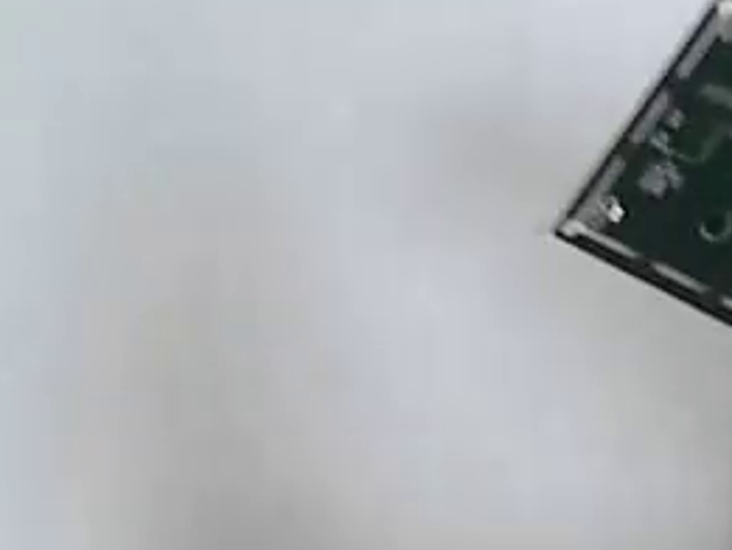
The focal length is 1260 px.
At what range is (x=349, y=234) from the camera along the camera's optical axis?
360 mm

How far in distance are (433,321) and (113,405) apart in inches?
3.84

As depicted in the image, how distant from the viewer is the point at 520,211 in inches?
13.55

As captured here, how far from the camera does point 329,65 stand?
1.266 ft

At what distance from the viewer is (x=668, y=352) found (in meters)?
0.315

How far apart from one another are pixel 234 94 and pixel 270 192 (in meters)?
0.039

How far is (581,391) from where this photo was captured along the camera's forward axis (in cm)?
31.8

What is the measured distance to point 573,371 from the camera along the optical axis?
0.321 m

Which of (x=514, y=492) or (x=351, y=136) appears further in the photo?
(x=351, y=136)

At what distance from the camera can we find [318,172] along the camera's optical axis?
0.372 meters

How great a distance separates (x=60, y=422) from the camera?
36.7cm

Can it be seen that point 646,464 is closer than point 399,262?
Yes

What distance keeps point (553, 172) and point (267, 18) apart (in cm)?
11.0

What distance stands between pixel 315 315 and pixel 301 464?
4.3 centimetres

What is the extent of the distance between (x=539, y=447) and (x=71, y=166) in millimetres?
181

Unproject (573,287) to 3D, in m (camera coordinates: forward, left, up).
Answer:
(0.330, -0.053, -0.004)

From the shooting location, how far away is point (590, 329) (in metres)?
0.324

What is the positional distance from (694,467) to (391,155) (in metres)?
0.123

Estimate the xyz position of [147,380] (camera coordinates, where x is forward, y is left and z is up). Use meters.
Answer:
(0.363, 0.063, -0.030)

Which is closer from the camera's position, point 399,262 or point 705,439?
point 705,439

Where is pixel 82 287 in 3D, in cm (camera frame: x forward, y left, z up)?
(38.5, 8.7, -0.3)
